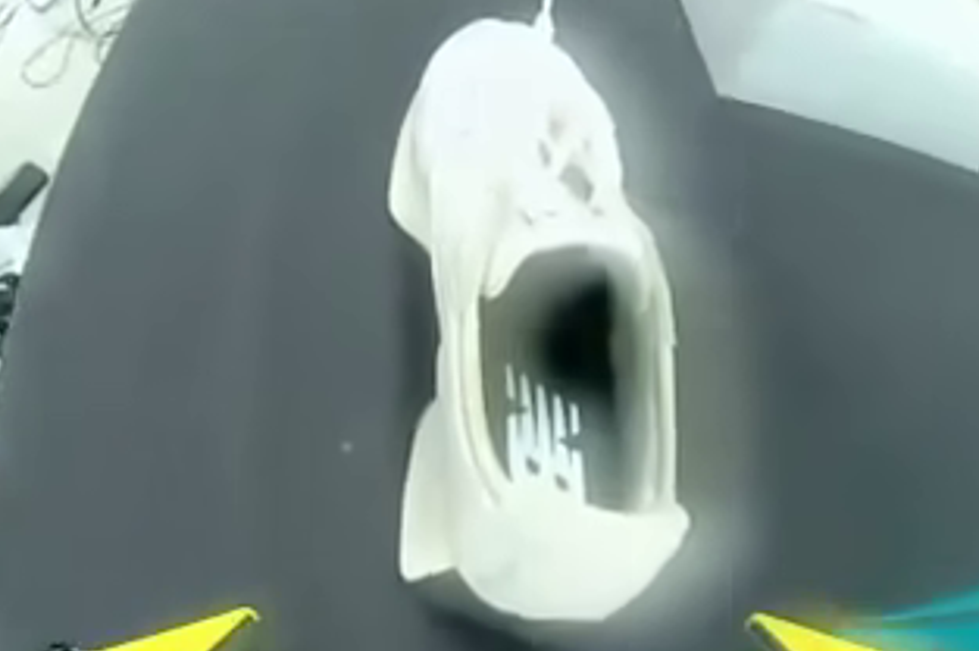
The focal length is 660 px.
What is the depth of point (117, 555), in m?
0.232
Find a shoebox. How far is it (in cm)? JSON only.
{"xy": [833, 17], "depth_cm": 31.9}
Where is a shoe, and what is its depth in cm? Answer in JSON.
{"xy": [502, 517], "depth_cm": 18.1}
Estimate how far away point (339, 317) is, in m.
0.288
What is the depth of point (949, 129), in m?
0.411
